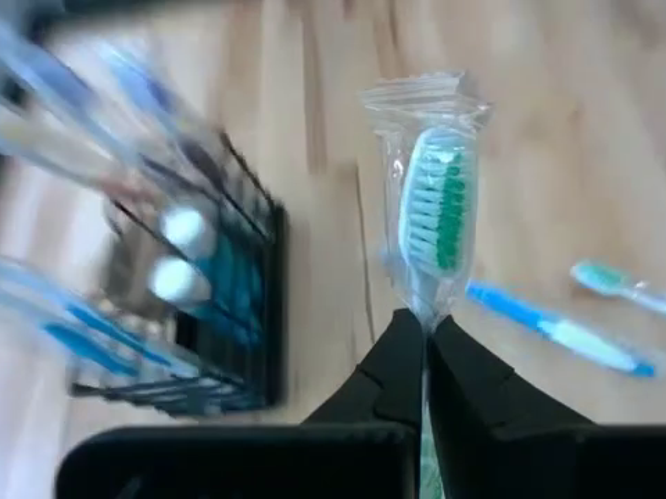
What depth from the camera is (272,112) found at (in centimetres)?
40.3

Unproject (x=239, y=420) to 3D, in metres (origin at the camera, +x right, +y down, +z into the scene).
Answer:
(-0.060, 0.112, 0.298)

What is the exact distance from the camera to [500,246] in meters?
0.306

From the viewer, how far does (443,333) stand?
91 millimetres

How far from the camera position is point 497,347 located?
10.94 inches

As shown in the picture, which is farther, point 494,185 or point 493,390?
point 494,185

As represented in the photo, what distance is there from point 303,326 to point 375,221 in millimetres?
93

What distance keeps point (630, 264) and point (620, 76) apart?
0.160 metres

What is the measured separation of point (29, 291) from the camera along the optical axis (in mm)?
202

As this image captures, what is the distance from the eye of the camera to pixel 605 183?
0.304m

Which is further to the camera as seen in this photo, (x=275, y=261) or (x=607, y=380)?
(x=275, y=261)

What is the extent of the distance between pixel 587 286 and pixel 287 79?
305mm

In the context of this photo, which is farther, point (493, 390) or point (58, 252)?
point (58, 252)

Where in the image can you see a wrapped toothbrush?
(434, 208)

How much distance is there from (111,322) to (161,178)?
76 mm

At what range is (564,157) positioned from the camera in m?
0.319

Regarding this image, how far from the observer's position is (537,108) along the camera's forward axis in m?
0.340

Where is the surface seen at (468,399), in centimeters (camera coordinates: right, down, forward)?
(2.0, 2.2, 6.5)
